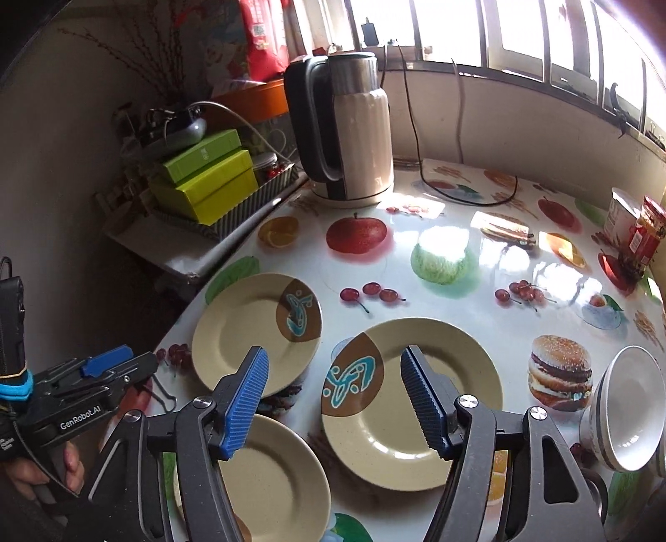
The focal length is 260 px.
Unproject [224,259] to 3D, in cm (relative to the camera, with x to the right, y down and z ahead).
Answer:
(-18.3, -4.1, 40.5)

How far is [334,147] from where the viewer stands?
12.40 inches

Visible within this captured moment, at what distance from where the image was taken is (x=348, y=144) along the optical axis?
1.027 ft

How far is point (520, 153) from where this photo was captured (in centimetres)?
38.6

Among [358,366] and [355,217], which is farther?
[355,217]

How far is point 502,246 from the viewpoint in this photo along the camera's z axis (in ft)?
0.942

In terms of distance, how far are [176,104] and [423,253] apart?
30.63 inches

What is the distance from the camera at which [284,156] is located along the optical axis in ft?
1.730

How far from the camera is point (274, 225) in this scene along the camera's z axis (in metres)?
0.390

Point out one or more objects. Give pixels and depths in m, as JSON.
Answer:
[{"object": "tablecloth", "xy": [450, 300], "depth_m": 0.251}, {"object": "kettle", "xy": [354, 129], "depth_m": 0.296}]

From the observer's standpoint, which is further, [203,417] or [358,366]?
[358,366]

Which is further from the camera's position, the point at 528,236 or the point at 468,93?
the point at 468,93

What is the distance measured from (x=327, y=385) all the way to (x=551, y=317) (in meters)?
0.252

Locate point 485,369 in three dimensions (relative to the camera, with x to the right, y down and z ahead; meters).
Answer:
(0.129, 0.072, 0.179)

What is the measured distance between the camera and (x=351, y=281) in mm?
290

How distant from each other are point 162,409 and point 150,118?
0.509 metres

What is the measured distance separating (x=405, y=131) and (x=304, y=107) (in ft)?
1.171

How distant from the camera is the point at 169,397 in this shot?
0.226 metres
